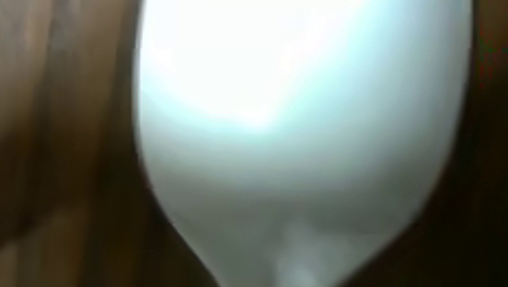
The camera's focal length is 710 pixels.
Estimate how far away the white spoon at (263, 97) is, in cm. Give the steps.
True span: about 4.1 cm
Edge pixels: (134, 97), (465, 97)
Span in the image = 465 - 134 = 331 px
Distance = focal length * true span / span in the image = 710 * 4.1 / 331 = 8.8 cm
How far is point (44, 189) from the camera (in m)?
0.09
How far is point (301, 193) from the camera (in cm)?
9.0
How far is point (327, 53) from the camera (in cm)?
8.4
